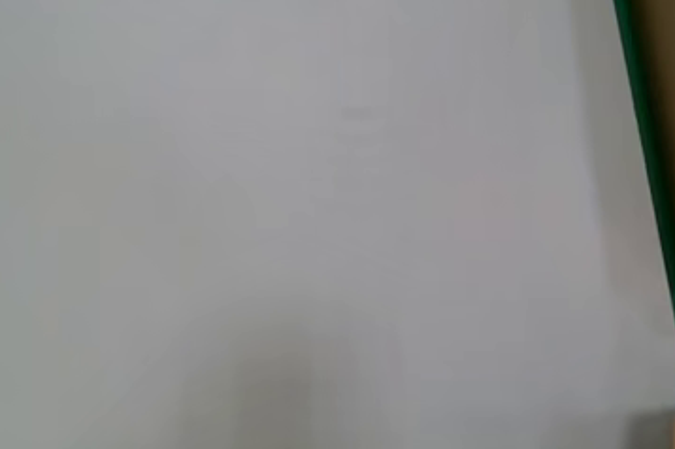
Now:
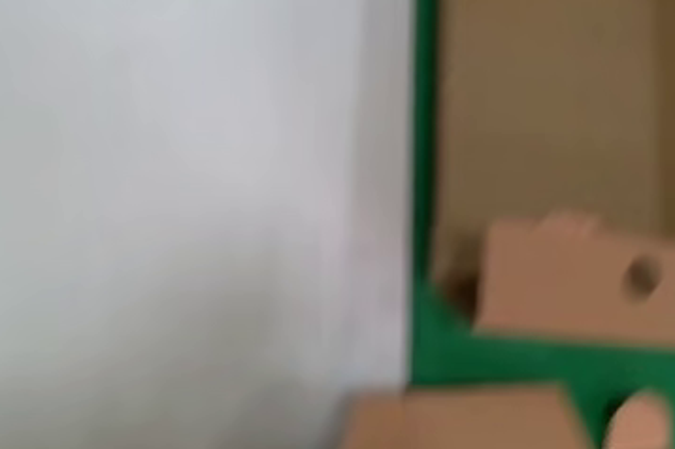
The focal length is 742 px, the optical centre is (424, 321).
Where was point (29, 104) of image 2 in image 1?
[284, 163]
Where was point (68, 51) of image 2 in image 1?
[312, 106]
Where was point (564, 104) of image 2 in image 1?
out of view
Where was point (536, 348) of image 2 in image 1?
out of view
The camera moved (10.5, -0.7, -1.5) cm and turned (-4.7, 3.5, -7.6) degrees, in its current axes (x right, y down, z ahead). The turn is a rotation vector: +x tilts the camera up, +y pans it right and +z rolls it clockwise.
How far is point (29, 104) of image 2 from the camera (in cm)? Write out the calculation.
Same point in image 1: (284, 163)
Lens distortion: small
Corrected for the turn = (284, 163) rotated by (4.7, -3.5, 7.6) degrees = (260, 75)
Parallax in x = 260 − 29 = 231 px
Pixels from centre = 260 − 424 = -164 px
Depth = (focal length × move right − pixels from centre × move ahead) ÷ parallax = (742 × 10.5 − (-164) × (-1.5)) ÷ 231 = (7791 − 246) ÷ 231 = 7545 ÷ 231 = 32.7 cm
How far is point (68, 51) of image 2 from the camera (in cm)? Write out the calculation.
Same point in image 1: (312, 106)
Lens distortion: small
Corrected for the turn = (312, 106) rotated by (4.7, -3.5, 7.6) degrees = (296, 19)
Parallax in x = 296 − 68 = 228 px
Pixels from centre = 296 − 424 = -128 px
Depth = (focal length × move right − pixels from centre × move ahead) ÷ parallax = (742 × 10.5 − (-128) × (-1.5)) ÷ 228 = (7791 − 192) ÷ 228 = 7599 ÷ 228 = 33.3 cm
